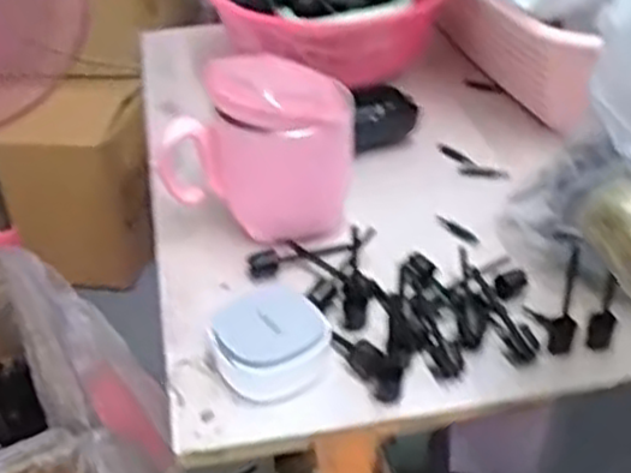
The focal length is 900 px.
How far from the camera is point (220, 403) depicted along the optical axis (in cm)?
43.6

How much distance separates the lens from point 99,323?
3.588 ft

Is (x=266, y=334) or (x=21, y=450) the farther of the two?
(x=21, y=450)

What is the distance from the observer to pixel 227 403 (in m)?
0.436

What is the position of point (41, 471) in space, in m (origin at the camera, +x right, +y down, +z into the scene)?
(-0.225, 0.193, 0.741)

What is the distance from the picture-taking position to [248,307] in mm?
453

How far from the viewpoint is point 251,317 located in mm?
450

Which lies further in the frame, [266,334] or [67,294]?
[67,294]

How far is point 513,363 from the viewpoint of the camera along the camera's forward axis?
0.454 meters

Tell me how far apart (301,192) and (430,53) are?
27.8 cm

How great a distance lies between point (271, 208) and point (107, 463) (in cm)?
31.4

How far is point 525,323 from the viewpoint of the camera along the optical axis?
1.536 ft

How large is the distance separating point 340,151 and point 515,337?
143 millimetres

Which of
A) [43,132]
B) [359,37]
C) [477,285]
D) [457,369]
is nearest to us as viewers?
[457,369]

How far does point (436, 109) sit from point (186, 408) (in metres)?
0.297

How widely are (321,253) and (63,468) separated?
1.161ft

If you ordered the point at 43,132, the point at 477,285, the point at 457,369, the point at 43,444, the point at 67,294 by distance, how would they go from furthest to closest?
the point at 43,132, the point at 67,294, the point at 43,444, the point at 477,285, the point at 457,369

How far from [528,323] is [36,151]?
3.869ft

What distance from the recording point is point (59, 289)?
106.5 centimetres

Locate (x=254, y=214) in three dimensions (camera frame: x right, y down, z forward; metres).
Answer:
(-0.037, -0.014, 0.546)

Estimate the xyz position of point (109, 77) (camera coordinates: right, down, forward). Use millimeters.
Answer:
(-334, -259, 1465)

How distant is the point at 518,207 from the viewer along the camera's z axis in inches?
20.88

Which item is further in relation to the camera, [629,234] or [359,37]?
[359,37]
